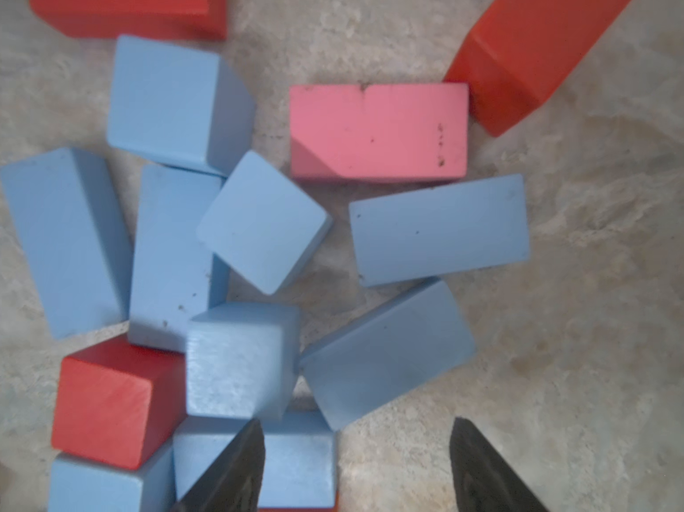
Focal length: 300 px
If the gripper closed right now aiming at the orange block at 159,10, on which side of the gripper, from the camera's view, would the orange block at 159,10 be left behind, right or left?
Left
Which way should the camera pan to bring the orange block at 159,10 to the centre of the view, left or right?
Left
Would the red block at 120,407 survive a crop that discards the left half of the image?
No
